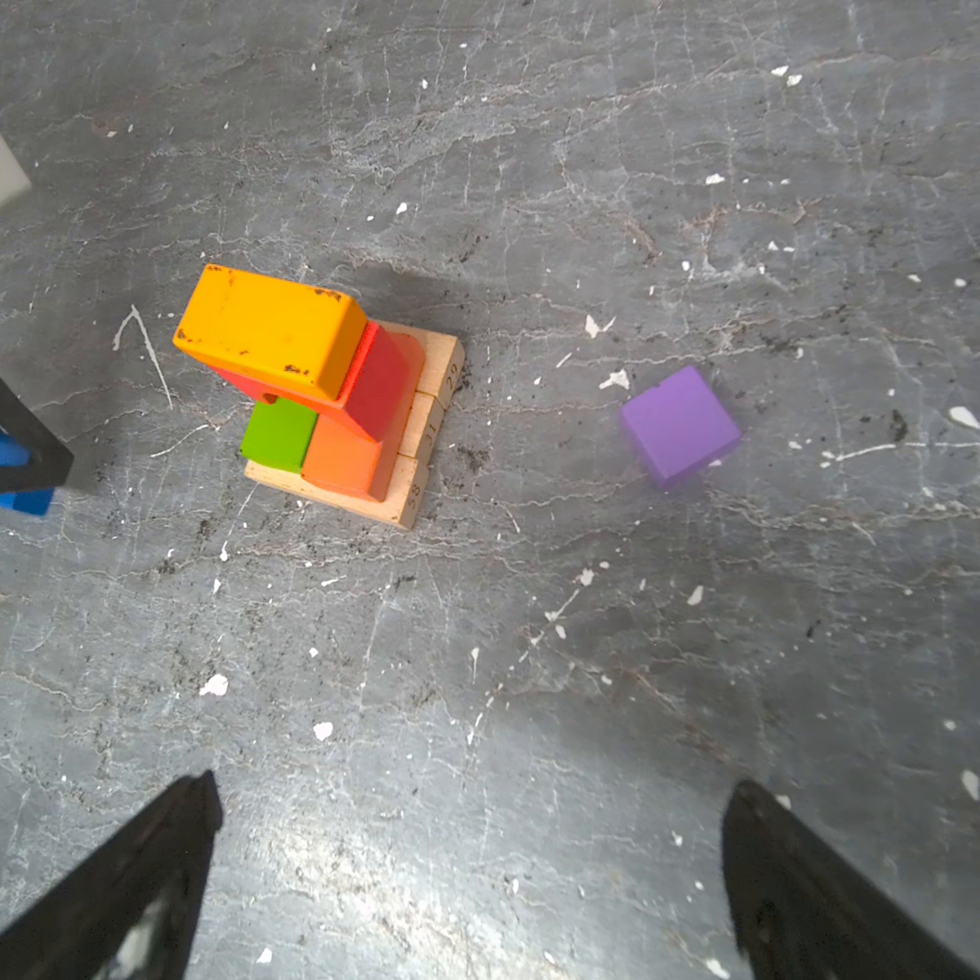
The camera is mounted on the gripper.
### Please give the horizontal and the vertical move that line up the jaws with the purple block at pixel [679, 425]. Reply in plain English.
Roughly 7.4 cm right and 2.2 cm up.

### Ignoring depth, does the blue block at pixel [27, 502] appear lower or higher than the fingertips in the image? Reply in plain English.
In the image, the blue block at pixel [27, 502] appears higher than the fingertips.

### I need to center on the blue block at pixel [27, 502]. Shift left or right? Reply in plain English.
Left.

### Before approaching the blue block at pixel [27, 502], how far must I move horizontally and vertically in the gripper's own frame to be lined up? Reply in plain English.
The in-plane displacement from the gripper axis to the blue block at pixel [27, 502] amounts to 19.1 cm left and 2.5 cm down.

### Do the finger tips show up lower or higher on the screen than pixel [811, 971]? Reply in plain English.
In the image, the finger tips appear higher than pixel [811, 971].

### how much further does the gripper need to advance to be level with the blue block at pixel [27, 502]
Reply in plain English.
The blue block at pixel [27, 502] is 15.4 cm ahead.

